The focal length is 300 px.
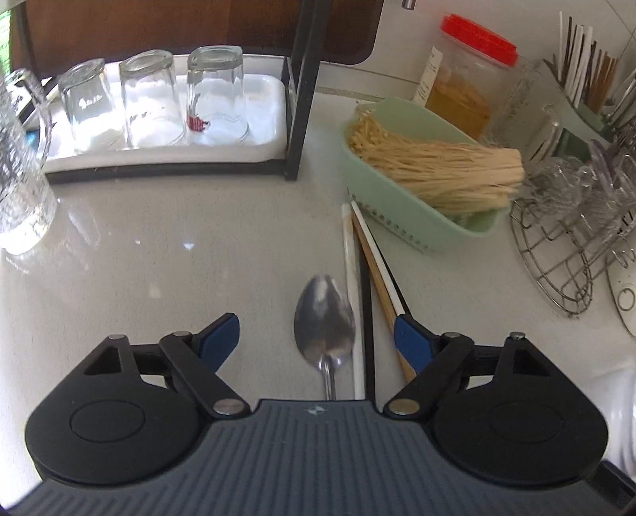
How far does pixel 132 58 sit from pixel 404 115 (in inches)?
10.27

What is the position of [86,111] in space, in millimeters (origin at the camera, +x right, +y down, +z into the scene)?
(-239, -143, 213)

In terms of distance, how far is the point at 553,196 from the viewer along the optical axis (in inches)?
9.13

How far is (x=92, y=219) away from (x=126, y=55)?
6.36 inches

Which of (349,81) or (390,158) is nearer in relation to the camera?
(390,158)

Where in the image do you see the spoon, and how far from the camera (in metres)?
(325,318), 0.179 metres

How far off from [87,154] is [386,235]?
0.938 feet

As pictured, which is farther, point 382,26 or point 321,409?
point 382,26

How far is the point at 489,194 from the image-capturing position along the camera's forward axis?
0.196m

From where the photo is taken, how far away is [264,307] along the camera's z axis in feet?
0.632

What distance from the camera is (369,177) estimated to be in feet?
0.635

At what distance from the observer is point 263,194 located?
24.2 centimetres

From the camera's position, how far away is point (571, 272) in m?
0.270

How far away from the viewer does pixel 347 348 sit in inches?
7.12

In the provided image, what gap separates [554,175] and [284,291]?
0.935 ft

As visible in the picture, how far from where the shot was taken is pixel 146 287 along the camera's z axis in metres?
0.182

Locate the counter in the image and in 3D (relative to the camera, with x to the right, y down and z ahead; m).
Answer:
[159, 246], at (-0.116, -0.002, 0.199)

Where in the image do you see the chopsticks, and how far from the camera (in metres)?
(372, 254), 0.225 metres

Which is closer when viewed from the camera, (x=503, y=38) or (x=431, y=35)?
(x=503, y=38)

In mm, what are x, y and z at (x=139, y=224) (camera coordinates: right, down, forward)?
(-140, -20, 205)
